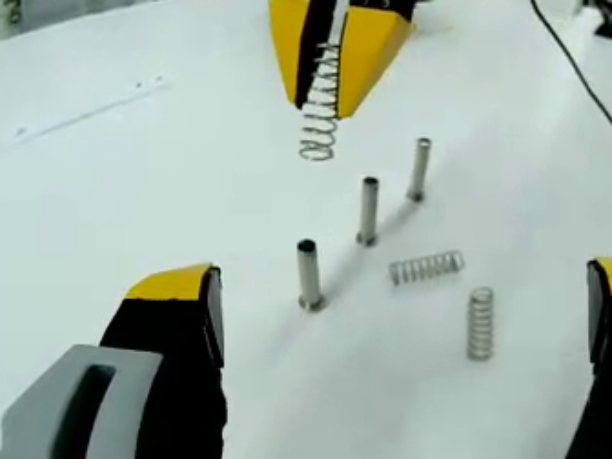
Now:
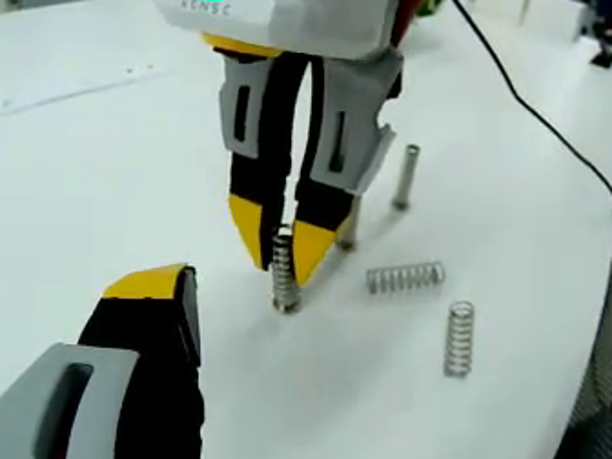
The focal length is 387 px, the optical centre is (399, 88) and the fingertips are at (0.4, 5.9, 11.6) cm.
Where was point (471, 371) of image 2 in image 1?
[493, 355]
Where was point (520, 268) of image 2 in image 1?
[535, 252]
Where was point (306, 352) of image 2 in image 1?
[331, 347]
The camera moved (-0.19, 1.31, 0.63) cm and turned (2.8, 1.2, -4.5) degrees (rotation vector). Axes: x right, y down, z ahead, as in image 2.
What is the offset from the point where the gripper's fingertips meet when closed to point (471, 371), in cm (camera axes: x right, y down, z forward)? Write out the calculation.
Same point in image 1: (493, 355)
Lens distortion: large, but it mostly cancels out here
Without the rotation = (493, 355) rotated by (-2.8, -1.2, 4.5) degrees = (465, 389)
Parallax in y = 389 - 371 = 18 px
Pixels from centre = 389 - 88 = 301 px
Depth = (focal length * move down - pixels from centre * move ahead) / parallax = (387 * 1.31 - 301 * 0.63) / 18 = (506.97 - 189.63) / 18 = 317.34 / 18 = 17.6 cm
Right of the camera ≈ 4.1 cm
Down from the camera ≈ 16.3 cm
From the fingertips = (right, down, depth) - fingertips = (4.1, 16.3, 17.6) - (0.4, 5.9, 11.6) = (3.7, 10.4, 6.0) cm
Would closing now pinch that exact spot? no
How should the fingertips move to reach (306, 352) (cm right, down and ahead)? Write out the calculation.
Same point in image 1: (331, 347)
Lens distortion: large, but it mostly cancels out here
Without the rotation = (331, 347) rotated by (-2.8, -1.2, 4.5) degrees = (298, 370)
Parallax in y = 370 - 352 = 18 px
Pixels from centre = 370 - 88 = 282 px
Depth = (focal length * move down - pixels from centre * move ahead) / parallax = (387 * 1.31 - 282 * 0.63) / 18 = (506.97 - 177.66) / 18 = 329.31 / 18 = 18.3 cm
Right of the camera ≈ -5.4 cm
Down from the camera ≈ 15.4 cm
From the fingertips = (right, down, depth) - fingertips = (-5.4, 15.4, 18.3) - (0.4, 5.9, 11.6) = (-5.8, 9.5, 6.7) cm
Would closing now pinch that exact spot? no
